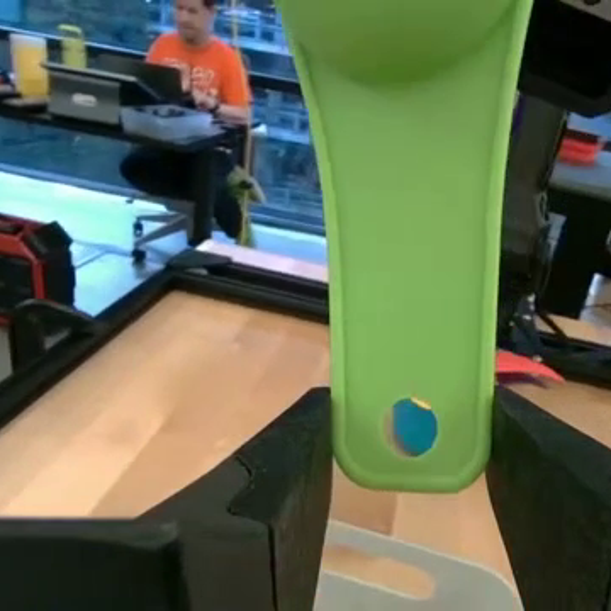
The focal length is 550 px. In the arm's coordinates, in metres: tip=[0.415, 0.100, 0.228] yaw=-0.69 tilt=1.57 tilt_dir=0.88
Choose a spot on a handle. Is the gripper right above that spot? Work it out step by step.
Handle: pixel (411, 238)
Spot straight below the gripper: (405, 406)
Error right in the image ~ -0.006 m
Error up in the image ~ -0.002 m
Image right, in the arm's axes = (cos(yaw), sin(yaw)) = (cos(-0.69), sin(-0.69)) = (0.771, -0.637)
Image up, in the arm's axes = (-sin(yaw), cos(yaw)) = (0.637, 0.771)
Move = error right * image right + error up * image up = -0.006 * (0.771, -0.637) + (-0.002) * (0.637, 0.771) = (-0.006, 0.002) m
Target = tip + move = (0.415, 0.100) + (-0.006, 0.002) = (0.409, 0.102) m
Distance to move = sqrt((-0.006)**2 + 0.002**2) = 0.006 m
Lined up (within 0.02 m)? 0.006 < 0.02, so yes
